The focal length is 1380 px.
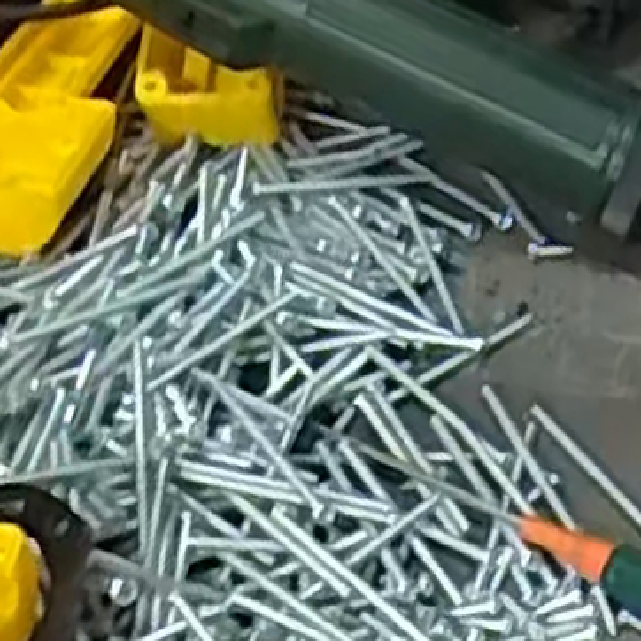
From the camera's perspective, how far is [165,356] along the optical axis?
39.9 centimetres

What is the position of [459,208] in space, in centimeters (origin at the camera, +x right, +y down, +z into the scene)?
(4.5, -3.6, 44.7)

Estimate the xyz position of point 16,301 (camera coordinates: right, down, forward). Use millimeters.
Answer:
(-88, -5, 419)

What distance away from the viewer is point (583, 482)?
1.195 feet

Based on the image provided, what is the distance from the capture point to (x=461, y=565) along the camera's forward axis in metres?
0.351

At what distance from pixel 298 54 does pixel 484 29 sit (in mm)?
56

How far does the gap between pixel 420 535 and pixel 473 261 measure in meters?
0.106

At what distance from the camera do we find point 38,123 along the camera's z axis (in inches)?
17.59

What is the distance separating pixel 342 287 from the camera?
0.417 meters

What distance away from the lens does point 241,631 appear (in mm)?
351

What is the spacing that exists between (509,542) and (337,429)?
64 millimetres

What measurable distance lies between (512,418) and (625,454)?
0.033m

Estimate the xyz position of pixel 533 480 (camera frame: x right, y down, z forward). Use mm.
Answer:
(57, 43, 364)

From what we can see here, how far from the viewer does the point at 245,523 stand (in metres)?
0.359

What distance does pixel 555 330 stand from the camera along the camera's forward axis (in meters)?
0.404

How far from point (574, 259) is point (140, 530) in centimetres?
15.8

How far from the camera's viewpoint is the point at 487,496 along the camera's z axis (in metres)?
0.366
